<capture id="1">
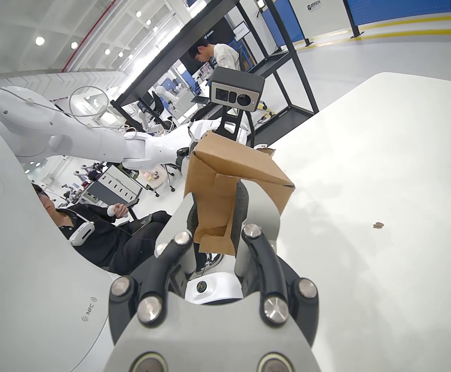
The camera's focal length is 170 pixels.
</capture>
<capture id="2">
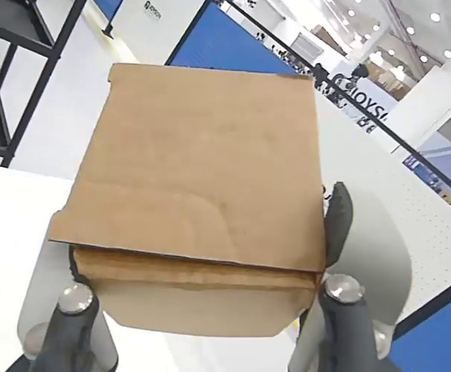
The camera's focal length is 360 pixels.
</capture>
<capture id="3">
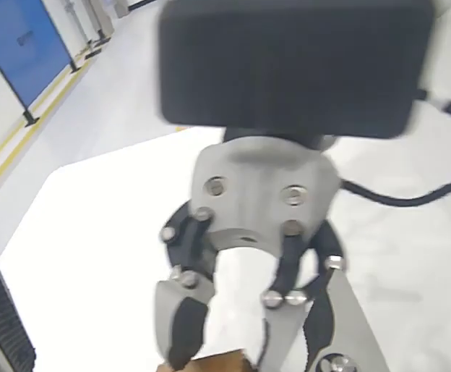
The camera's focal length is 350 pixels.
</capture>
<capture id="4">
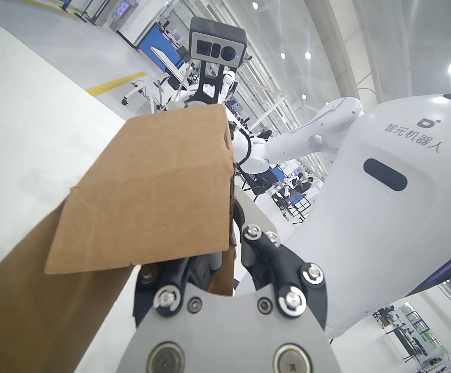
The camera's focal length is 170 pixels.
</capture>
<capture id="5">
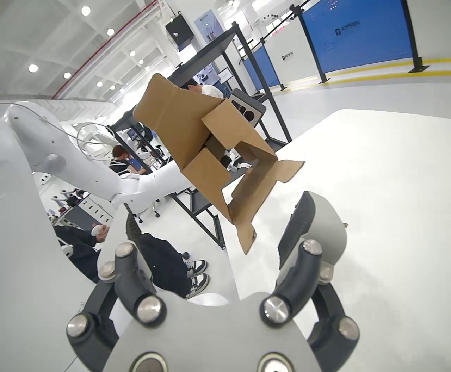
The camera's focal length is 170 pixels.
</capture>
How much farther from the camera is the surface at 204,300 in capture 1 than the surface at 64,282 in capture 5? 32.6 cm.
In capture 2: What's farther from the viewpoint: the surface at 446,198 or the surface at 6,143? The surface at 446,198.
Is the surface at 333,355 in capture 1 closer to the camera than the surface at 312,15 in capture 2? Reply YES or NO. YES.
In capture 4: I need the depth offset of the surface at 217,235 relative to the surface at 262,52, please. Around -503.9 cm.
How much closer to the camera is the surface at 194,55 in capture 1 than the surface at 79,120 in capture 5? 290.1 cm.
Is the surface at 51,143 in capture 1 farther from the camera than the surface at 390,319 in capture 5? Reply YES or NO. YES.
